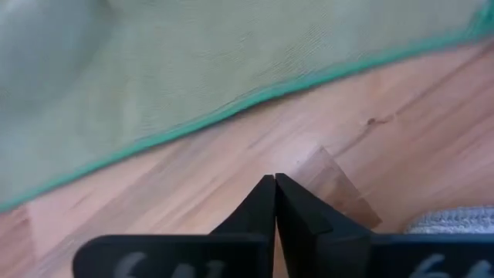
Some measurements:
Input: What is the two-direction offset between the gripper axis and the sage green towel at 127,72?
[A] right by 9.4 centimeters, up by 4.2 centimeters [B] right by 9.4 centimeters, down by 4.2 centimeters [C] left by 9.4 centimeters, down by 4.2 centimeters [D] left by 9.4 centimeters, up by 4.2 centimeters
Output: D
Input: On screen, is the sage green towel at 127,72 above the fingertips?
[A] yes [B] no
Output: A
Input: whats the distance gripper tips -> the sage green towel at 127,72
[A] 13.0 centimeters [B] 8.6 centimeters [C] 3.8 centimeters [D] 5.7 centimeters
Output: A
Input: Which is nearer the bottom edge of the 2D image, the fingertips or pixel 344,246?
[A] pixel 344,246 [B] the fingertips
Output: A
